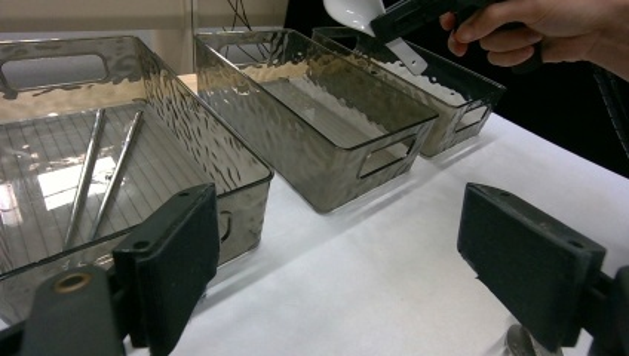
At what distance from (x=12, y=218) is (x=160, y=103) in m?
0.167

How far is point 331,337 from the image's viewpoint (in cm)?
21.7

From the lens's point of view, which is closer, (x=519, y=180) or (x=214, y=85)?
(x=214, y=85)

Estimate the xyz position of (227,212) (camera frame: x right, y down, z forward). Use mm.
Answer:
(-55, 22, 204)

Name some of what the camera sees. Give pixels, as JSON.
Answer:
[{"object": "spoon", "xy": [353, 14]}]

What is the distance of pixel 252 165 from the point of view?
0.774 feet

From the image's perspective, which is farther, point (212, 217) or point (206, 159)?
point (206, 159)

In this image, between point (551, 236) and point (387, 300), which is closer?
point (551, 236)

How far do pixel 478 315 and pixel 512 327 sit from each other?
26 mm

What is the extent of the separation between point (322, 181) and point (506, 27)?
0.202 meters

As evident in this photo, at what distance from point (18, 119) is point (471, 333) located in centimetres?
45.5

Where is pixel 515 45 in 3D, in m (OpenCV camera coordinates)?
(0.170, -0.113, 0.271)

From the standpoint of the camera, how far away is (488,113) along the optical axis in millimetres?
470

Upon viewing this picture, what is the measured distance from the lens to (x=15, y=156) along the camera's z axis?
282 mm

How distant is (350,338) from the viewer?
0.716 ft

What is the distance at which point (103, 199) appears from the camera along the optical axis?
0.863 feet

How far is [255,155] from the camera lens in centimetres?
22.9

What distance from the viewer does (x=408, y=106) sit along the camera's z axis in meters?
0.364
